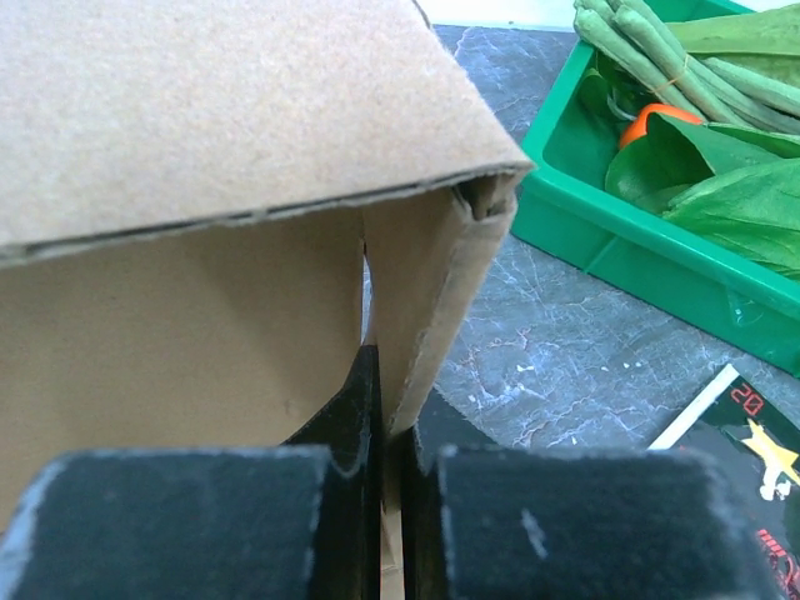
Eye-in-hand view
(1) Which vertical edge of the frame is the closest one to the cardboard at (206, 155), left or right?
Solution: left
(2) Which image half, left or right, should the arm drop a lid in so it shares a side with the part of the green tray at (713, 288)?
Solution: right
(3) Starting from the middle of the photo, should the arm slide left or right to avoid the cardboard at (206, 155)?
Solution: right
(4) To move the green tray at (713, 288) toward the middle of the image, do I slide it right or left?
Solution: left
